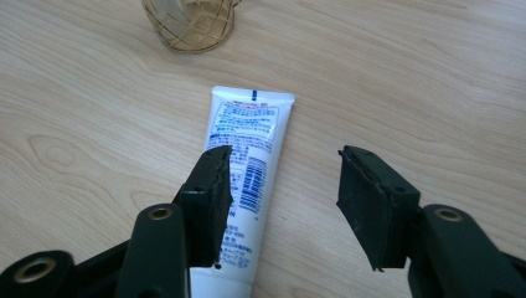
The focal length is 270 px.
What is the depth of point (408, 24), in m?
0.238
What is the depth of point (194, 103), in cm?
20.8
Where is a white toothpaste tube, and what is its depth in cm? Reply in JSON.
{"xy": [248, 112], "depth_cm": 18.8}
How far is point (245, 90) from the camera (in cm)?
20.1
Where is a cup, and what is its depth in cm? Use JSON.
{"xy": [192, 22], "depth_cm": 20.9}
